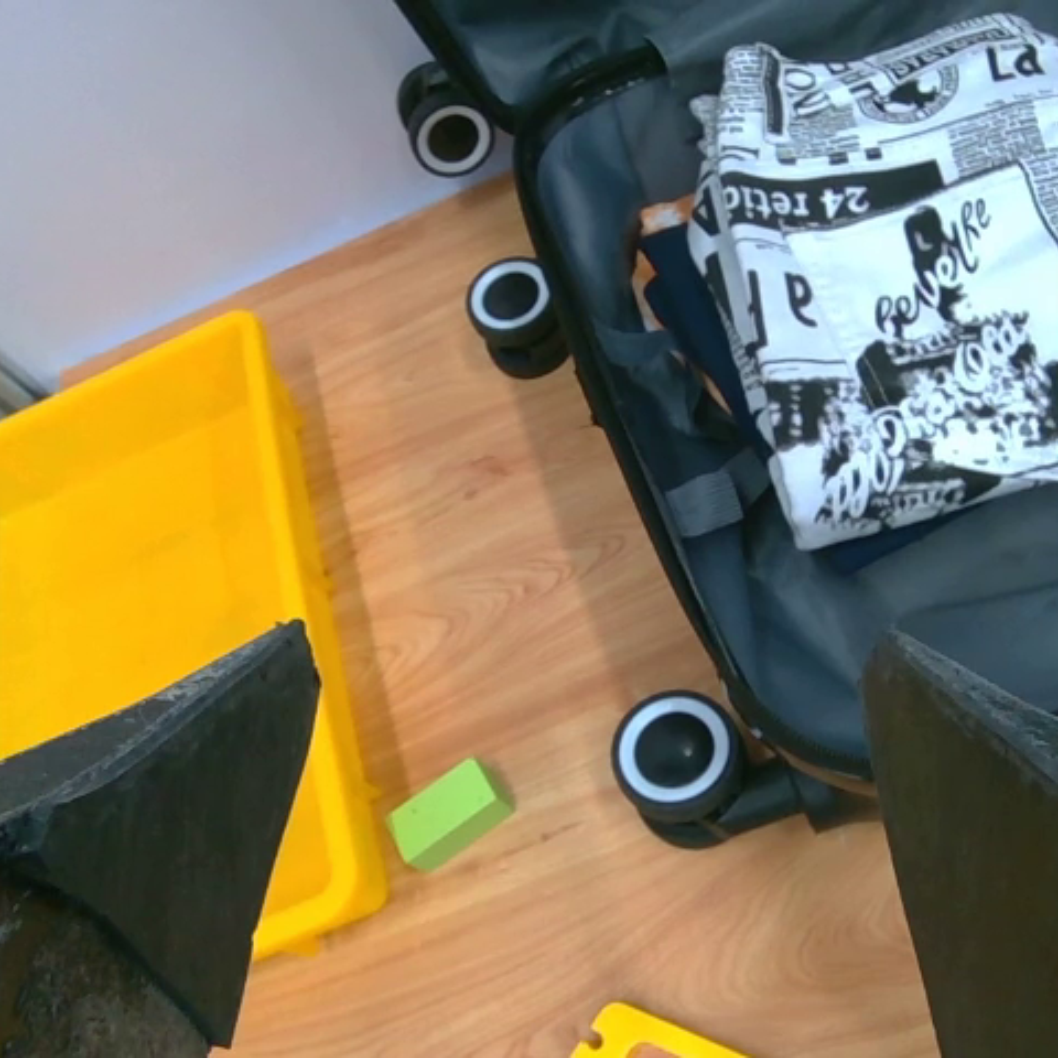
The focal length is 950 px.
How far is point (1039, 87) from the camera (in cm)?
43.5
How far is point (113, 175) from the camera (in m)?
0.600
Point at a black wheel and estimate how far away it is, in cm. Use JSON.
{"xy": [675, 757], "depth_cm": 38.1}
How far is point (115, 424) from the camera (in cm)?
59.8
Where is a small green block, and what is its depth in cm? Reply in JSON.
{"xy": [446, 810], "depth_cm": 42.3}
